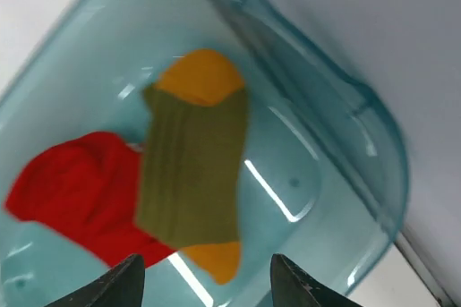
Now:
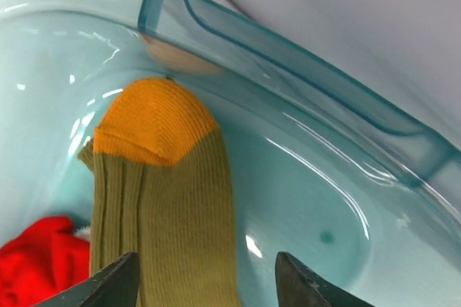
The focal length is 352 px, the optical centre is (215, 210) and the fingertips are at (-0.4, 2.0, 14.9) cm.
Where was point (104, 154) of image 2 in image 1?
[164, 91]
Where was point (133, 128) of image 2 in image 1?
[188, 79]
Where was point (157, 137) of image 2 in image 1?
[203, 87]
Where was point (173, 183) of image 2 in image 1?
[210, 116]
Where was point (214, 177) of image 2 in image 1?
[236, 120]
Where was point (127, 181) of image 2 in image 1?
[177, 111]
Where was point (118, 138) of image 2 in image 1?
[176, 83]
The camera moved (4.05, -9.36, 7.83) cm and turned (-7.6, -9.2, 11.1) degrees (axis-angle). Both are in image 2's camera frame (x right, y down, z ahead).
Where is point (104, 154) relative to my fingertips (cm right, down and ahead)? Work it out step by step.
Match in image 1: (164, 91)
Lens distortion: small
Corrected for the turn = (164, 91) rotated by (7.6, 9.2, -11.1) degrees = (192, 46)
Disparity in y = 46 − 154 = -108 px
Pixels from centre = 46 − 210 = -164 px
Depth = (focal length × move down − pixels from centre × move ahead) / disparity = (352 × (-9.36) − (-164) × 7.83) / (-108) = (-3294.72 − (-1284.12)) / (-108) = -2010.6 / (-108) = 18.6 cm
Right of the camera = (x − centre x) × depth / focal length = (104 − 215) × 18.6 / 352 = -5.9 cm
Down from the camera = (y − centre y) × depth / focal length = (154 − 210) × 18.6 / 352 = -3.0 cm
From the fingertips = (right, down, depth) − fingertips = (-5.9, -3.0, 18.6) − (-0.4, 2.0, 14.9) = (-5.5, -5.0, 3.7) cm
Would the fingertips close on that exact spot? no
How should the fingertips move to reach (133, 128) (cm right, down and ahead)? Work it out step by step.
Match in image 1: (188, 79)
Lens distortion: small
Corrected for the turn = (188, 79) rotated by (7.6, 9.2, -11.1) degrees = (214, 27)
Disparity in y = 27 − 128 = -101 px
Pixels from centre = 27 − 210 = -183 px
Depth = (focal length × move down − pixels from centre × move ahead) / disparity = (352 × (-9.36) − (-183) × 7.83) / (-101) = (-3294.72 − (-1432.89)) / (-101) = -1861.83 / (-101) = 18.4 cm
Right of the camera = (x − centre x) × depth / focal length = (133 − 215) × 18.4 / 352 = -4.3 cm
Down from the camera = (y − centre y) × depth / focal length = (128 − 210) × 18.4 / 352 = -4.3 cm
From the fingertips = (right, down, depth) − fingertips = (-4.3, -4.3, 18.4) − (-0.4, 2.0, 14.9) = (-3.9, -6.3, 3.5) cm
Would the fingertips close on that exact spot? no
